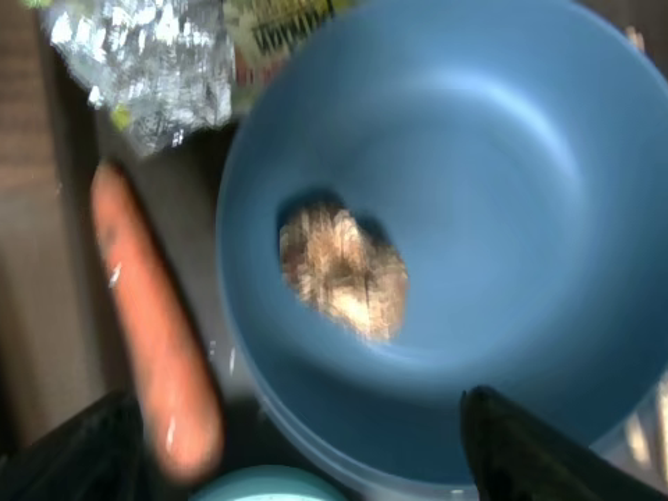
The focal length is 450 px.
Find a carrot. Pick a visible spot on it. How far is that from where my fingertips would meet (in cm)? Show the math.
Where the fingertips would meet: pixel (297, 411), depth ~ 9.5 cm
Carrot: pixel (174, 387), depth ~ 18.3 cm
Forward = object depth - fingertip depth = 18.3 - 9.5 = 8.8 cm
Right of the fingertips ~ -5.1 cm
Down from the fingertips ~ 2.2 cm
Distance = sqrt(forward**2 + right**2 + down**2) = sqrt(8.8**2 + (-5.1)**2 + 2.2**2) = 10.4 cm
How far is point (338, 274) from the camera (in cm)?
19.1
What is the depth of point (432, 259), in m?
0.22
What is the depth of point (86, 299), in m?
0.20
